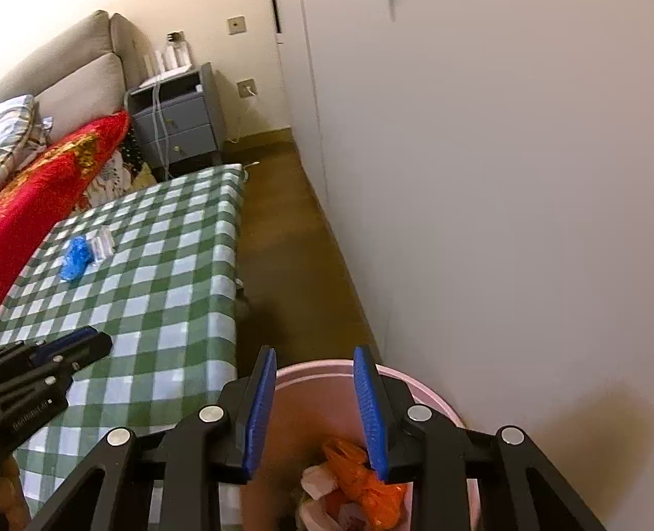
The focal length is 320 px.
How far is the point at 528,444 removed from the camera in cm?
5.9

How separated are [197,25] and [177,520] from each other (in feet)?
5.449

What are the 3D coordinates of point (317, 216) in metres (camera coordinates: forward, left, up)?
(1.019, 0.032, 0.161)

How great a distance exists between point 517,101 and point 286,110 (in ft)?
5.091

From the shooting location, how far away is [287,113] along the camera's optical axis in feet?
4.830

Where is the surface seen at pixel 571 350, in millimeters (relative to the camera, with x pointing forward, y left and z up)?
(112, -118, -39)

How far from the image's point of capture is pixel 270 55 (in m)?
1.255

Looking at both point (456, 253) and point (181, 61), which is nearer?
point (456, 253)

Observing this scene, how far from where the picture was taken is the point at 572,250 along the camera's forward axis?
0.107 meters

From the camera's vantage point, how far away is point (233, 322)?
1.016 feet

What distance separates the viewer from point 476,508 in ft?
0.563

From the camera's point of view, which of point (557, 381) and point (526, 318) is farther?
point (526, 318)

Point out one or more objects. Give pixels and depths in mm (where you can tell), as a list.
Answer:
- pink bin (436,404)
- red blanket (22,214)
- grey nightstand (175,117): 1038 mm
- orange bag (365,486): 310 mm

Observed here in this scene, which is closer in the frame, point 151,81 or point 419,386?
point 419,386

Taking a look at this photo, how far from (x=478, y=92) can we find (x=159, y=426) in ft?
1.098

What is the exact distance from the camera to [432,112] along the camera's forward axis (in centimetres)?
19.8

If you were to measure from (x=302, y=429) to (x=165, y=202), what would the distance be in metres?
0.449

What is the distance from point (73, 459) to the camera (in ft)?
0.582
